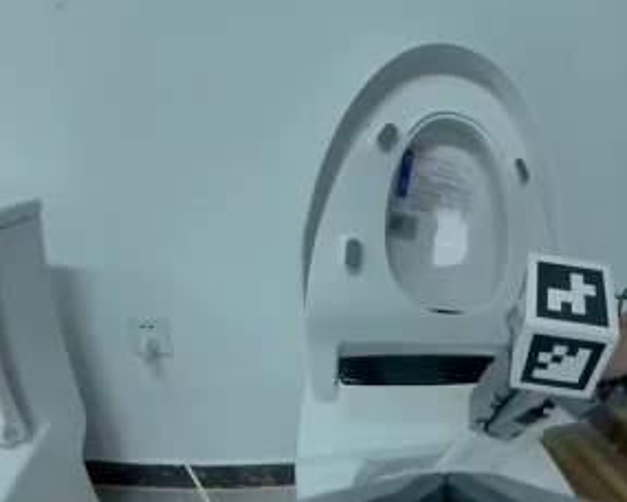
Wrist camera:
* **the point at (317,247) observed depth (mm):** 427
* **distance between the point at (372,208) and the point at (313,78) (mm):** 262
* **the point at (280,214) depth (mm):** 603
